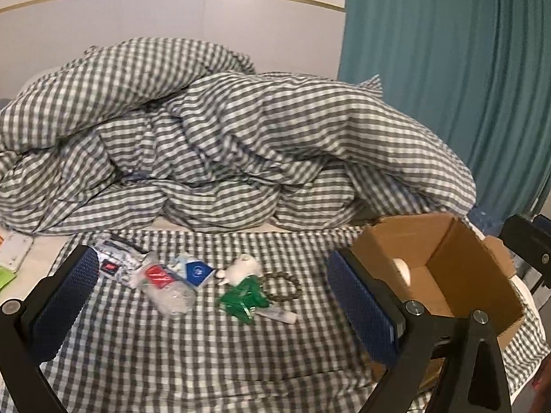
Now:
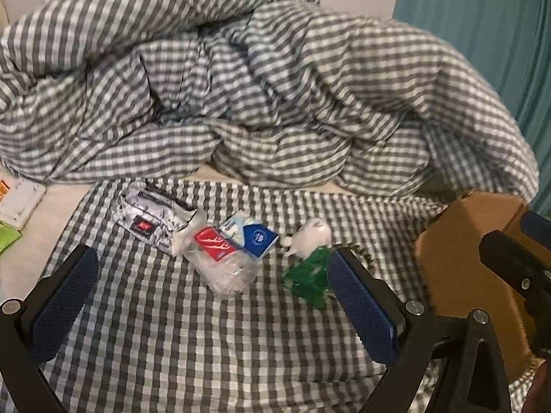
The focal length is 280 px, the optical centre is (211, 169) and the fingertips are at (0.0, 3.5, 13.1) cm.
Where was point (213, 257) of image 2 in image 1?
[158, 286]
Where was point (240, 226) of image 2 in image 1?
[183, 264]
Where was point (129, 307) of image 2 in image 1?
[100, 326]
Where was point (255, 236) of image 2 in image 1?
[195, 271]
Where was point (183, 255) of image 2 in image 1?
[140, 288]
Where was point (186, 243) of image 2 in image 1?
[141, 279]
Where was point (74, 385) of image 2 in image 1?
[60, 383]
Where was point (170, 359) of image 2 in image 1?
[131, 363]
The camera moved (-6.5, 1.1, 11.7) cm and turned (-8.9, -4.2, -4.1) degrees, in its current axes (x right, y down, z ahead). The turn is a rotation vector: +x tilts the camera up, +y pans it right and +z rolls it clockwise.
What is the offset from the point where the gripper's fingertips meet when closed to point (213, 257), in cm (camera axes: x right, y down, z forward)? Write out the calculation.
Match in image 1: (158, 286)
Lens distortion: too large to triangulate
Estimated depth: about 31.3 cm
Right of the camera: about 0.2 cm
Down from the camera: about 10.2 cm
Offset = (right, down, depth) - fingertips = (0.2, 10.2, 31.3) - (0.0, 3.5, 13.1) = (0.2, 6.7, 18.2) cm
Is that point where the fingertips would close? no
